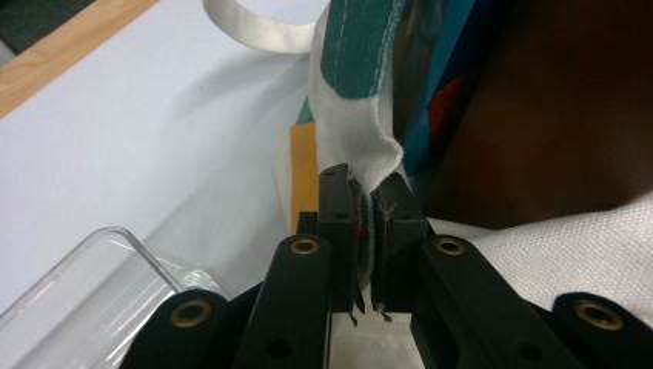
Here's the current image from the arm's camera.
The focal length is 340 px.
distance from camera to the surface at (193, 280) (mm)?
about 189 millimeters
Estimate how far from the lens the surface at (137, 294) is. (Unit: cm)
about 18.8 centimeters
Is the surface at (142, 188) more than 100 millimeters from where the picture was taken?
yes
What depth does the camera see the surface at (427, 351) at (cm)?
about 7.3 centimeters
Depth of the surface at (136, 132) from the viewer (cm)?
about 23.0 centimeters
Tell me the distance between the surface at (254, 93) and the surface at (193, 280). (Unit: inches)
about 5.2 inches
